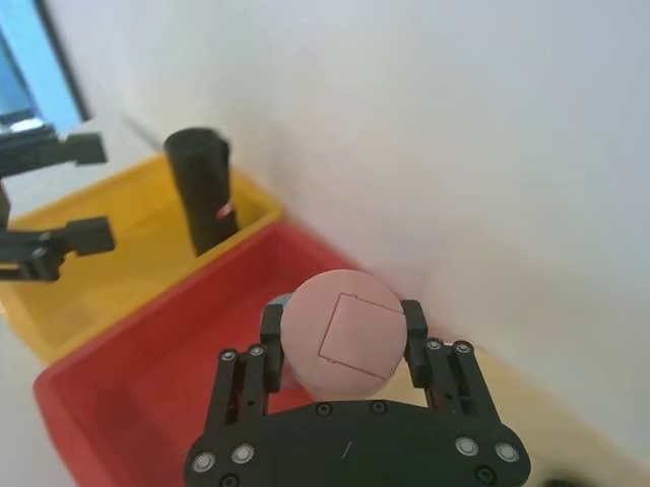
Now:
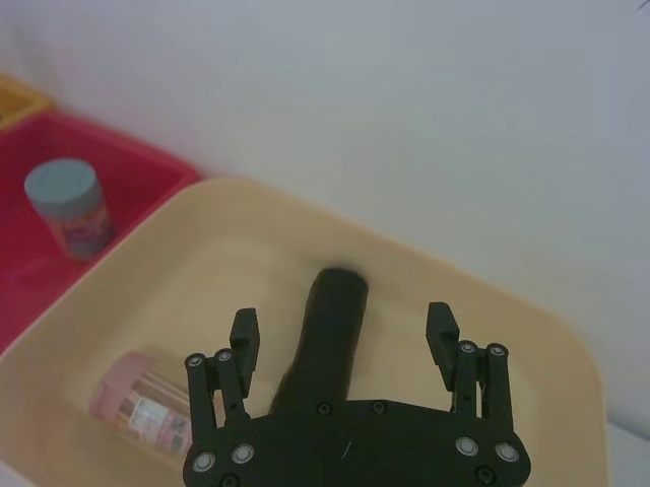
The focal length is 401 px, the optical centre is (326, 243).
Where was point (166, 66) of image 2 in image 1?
[419, 219]
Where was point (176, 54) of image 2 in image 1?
[437, 214]
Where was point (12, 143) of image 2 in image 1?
[246, 255]
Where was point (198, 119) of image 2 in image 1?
[437, 273]
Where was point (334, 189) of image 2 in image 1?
[601, 401]
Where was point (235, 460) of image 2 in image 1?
on the gripper
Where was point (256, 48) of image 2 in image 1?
[552, 240]
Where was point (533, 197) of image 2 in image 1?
out of view
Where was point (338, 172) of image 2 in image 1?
[617, 389]
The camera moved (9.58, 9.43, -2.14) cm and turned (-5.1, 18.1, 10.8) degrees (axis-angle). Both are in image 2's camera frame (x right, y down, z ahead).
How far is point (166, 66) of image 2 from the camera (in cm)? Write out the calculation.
In image 1: (419, 219)
Lens distortion: small
With the camera's turn undone = (419, 219) rotated by (5.1, -18.1, -10.8) degrees = (282, 179)
Shift in x = 282 - 166 = 116 px
Pixels from centre = 282 - 326 = -44 px
Depth = (focal length * move right - pixels from centre * move ahead) / shift = (401 * 9.58 - (-44) * (-2.14)) / 116 = (3841.58 - 94.16) / 116 = 3747.42 / 116 = 32.3 cm
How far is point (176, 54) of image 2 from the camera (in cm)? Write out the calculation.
In image 1: (437, 214)
Lens distortion: small
With the camera's turn undone = (437, 214) rotated by (5.1, -18.1, -10.8) degrees = (298, 171)
Shift in x = 298 - 176 = 122 px
Pixels from centre = 298 - 326 = -28 px
Depth = (focal length * move right - pixels from centre * move ahead) / shift = (401 * 9.58 - (-28) * (-2.14)) / 122 = (3841.58 - 59.92) / 122 = 3781.66 / 122 = 31.0 cm
